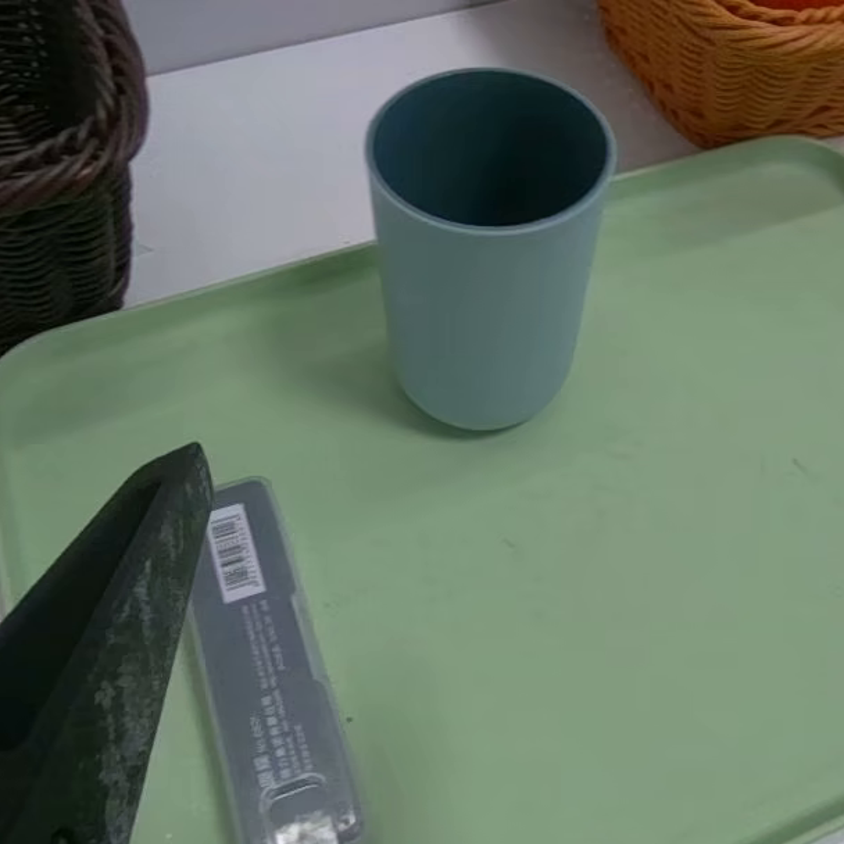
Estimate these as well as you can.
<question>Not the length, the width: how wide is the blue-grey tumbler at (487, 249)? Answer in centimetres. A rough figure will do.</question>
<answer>About 6 cm, judging by the image.</answer>
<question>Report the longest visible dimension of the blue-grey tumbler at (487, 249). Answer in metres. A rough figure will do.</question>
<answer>Approximately 0.11 m.</answer>
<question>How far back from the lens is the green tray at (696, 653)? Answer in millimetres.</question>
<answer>It's about 288 mm away.</answer>
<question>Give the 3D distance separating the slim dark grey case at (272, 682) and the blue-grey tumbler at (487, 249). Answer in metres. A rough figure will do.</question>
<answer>Roughly 0.14 m.</answer>
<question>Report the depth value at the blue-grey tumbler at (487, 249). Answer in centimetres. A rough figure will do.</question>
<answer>24 cm or so.</answer>
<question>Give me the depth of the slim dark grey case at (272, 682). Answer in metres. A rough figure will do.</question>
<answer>Close to 0.26 m.</answer>
